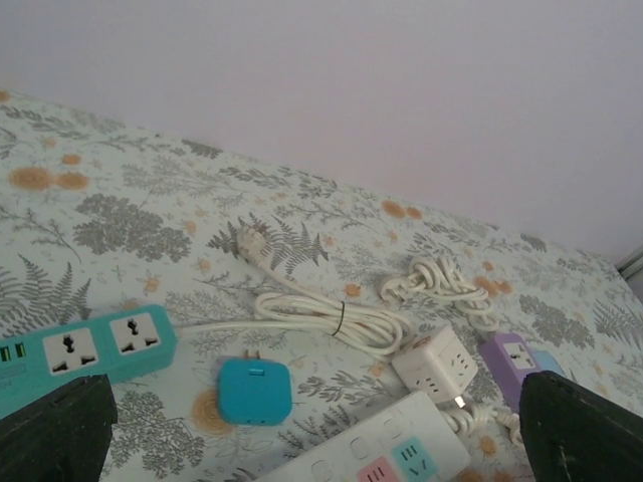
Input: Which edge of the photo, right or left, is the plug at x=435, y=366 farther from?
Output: left
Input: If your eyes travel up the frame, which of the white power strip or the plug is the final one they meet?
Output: the plug
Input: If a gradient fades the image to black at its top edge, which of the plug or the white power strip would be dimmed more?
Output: the plug
